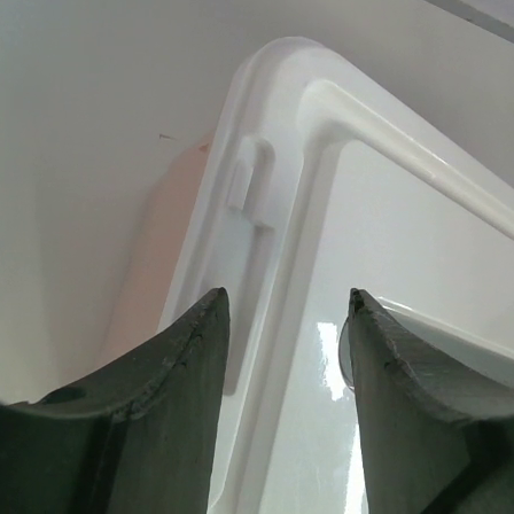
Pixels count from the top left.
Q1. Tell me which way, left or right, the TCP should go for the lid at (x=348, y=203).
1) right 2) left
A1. 1

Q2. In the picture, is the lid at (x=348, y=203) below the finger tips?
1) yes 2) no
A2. 2

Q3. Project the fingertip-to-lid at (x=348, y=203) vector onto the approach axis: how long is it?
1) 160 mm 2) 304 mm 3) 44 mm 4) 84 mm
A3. 3

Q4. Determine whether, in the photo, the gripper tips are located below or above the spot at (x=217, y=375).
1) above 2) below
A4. 1

